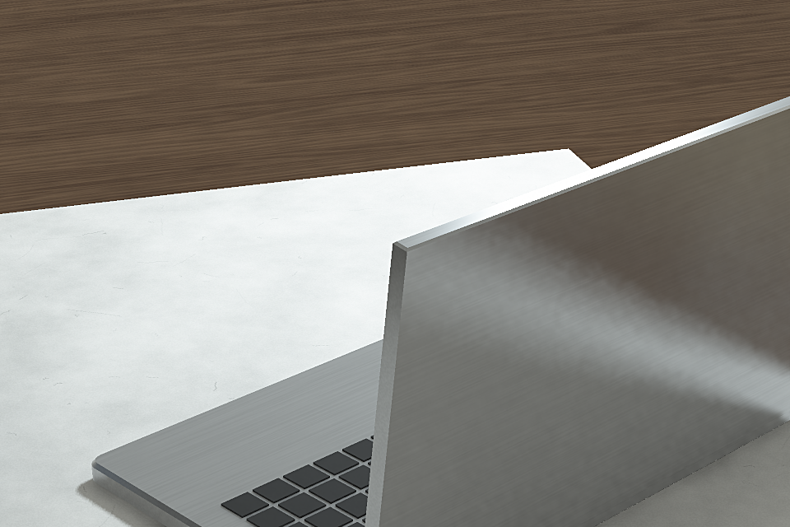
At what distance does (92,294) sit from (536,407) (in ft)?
1.370

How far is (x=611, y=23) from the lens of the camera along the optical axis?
469.7 cm

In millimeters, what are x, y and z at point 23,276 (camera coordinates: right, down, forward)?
(-230, 8, 1182)

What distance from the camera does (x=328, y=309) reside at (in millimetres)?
1131

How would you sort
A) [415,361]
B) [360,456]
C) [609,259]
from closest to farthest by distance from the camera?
[415,361]
[609,259]
[360,456]

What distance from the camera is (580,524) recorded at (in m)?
0.888

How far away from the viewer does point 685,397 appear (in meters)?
0.905

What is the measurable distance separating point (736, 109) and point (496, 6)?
3.145 feet

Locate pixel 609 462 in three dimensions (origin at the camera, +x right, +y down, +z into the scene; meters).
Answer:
(0.099, 0.091, 0.881)

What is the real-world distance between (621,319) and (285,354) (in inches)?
11.39

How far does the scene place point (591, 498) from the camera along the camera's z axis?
2.898 feet

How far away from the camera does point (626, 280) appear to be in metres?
0.826

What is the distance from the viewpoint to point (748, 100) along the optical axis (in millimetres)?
4133

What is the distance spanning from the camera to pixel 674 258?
845 millimetres

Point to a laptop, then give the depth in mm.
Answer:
(523, 361), 797 mm

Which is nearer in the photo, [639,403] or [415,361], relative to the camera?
[415,361]

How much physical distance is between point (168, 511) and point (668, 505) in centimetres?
23.8

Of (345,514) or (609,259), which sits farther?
(345,514)
